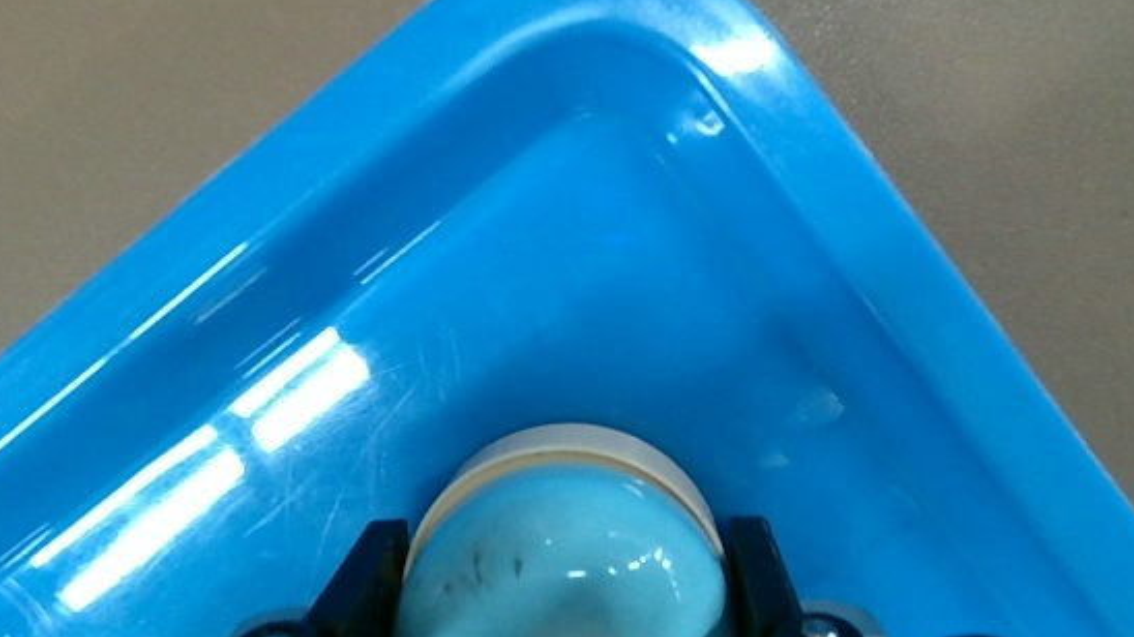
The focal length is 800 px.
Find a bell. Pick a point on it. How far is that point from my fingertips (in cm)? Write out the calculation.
Where the fingertips would meet: pixel (566, 551), depth ≈ 16.4 cm
Bell: pixel (561, 578), depth ≈ 12.1 cm
Ahead = object depth − fingertip depth = 12.1 − 16.4 = -4.3 cm
Right of the fingertips ≈ 0.2 cm
Down from the fingertips ≈ -1.1 cm
Distance = √(ahead² + right² + down²) = √((-4.3)² + 0.2² + (-1.1)²) = 4.4 cm
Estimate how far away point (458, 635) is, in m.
0.12
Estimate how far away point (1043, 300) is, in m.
0.15
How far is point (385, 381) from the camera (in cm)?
15.8
